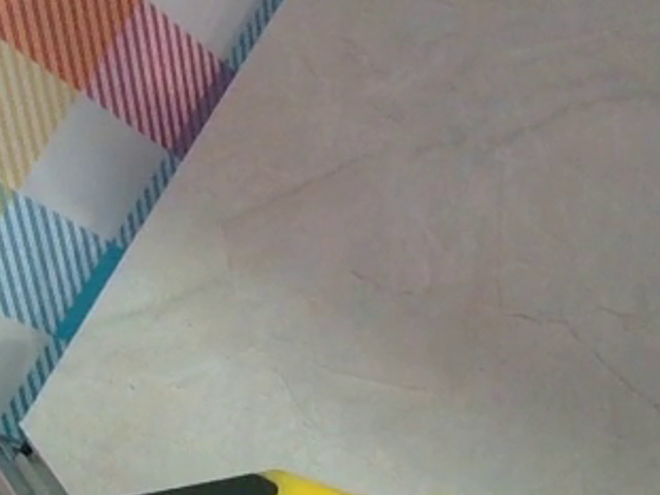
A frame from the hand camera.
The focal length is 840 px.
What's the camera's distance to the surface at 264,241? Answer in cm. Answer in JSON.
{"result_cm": 53.2}

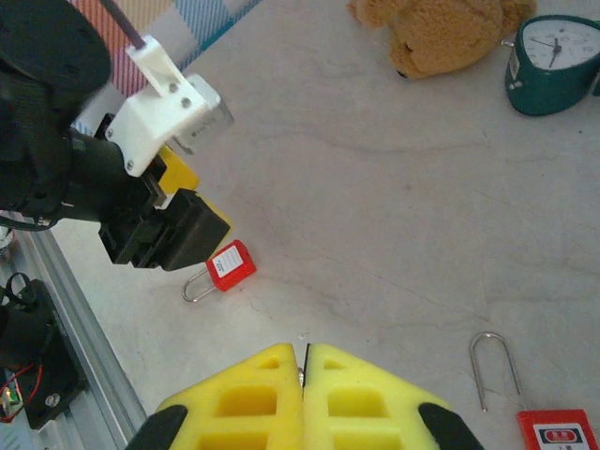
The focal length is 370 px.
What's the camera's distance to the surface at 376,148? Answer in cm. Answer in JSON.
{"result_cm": 42.8}

